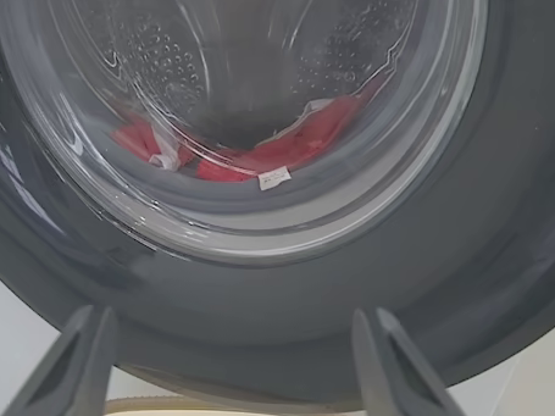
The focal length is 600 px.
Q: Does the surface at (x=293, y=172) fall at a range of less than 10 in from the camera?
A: no
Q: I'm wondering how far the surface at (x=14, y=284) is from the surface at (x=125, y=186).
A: 4.4 in
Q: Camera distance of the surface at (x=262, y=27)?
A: 18.3 in
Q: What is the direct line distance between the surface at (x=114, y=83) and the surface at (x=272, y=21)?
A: 5.2 in
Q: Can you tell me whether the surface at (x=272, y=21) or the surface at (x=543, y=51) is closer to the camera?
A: the surface at (x=543, y=51)
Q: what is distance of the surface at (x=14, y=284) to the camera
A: 16.8 in
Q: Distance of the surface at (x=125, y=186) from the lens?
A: 18.1 in
